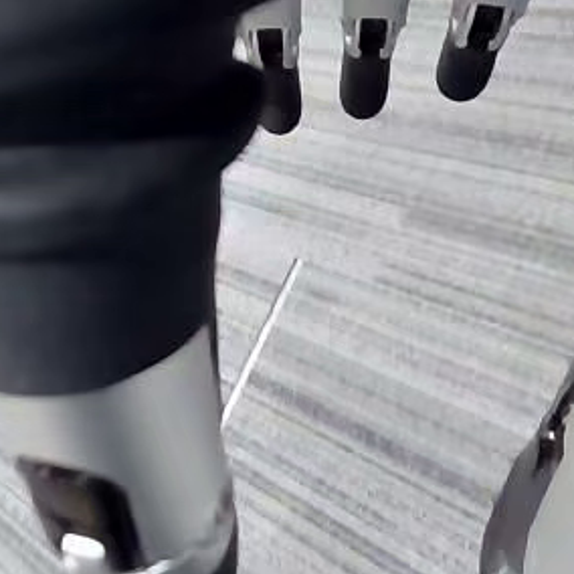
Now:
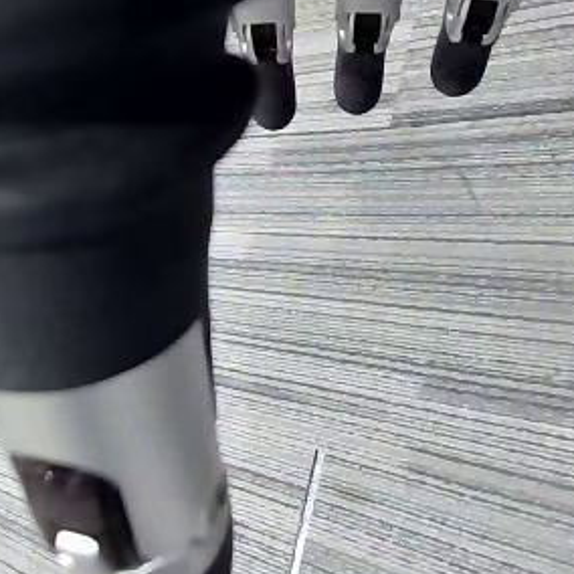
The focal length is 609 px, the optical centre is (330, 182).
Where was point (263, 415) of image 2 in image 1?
[252, 223]
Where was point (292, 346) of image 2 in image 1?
[291, 169]
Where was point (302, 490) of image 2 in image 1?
[276, 287]
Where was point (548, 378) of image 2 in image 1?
[521, 221]
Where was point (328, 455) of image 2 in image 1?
[306, 262]
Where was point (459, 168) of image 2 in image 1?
hidden
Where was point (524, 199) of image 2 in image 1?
[534, 69]
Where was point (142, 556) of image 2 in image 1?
on the gripper
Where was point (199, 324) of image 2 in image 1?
on the gripper
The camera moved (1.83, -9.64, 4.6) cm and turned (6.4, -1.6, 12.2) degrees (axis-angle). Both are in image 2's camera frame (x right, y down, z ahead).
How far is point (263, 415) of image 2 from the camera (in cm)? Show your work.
Match in image 1: (252, 223)
Lens distortion: small
With the camera's turn undone = (252, 223) rotated by (-6.4, 1.6, -12.2) degrees = (286, 305)
Parallax in y = 305 - 415 = -110 px
Pixels from centre = 305 - 182 = 123 px
Depth = (focal length * move down - pixels from centre * move ahead) / parallax = (609 * (-9.64) - 123 * 4.6) / (-110) = (-5870.76 - 565.8) / (-110) = -6436.56 / (-110) = 58.5 cm
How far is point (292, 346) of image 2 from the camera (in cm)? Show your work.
Match in image 1: (291, 169)
Lens distortion: small
With the camera's turn undone = (291, 169) rotated by (-6.4, 1.6, -12.2) degrees = (313, 243)
Parallax in y = 243 - 346 = -103 px
Pixels from centre = 243 - 182 = 61 px
Depth = (focal length * move down - pixels from centre * move ahead) / parallax = (609 * (-9.64) - 61 * 4.6) / (-103) = (-5870.76 - 280.6) / (-103) = -6151.36 / (-103) = 59.7 cm
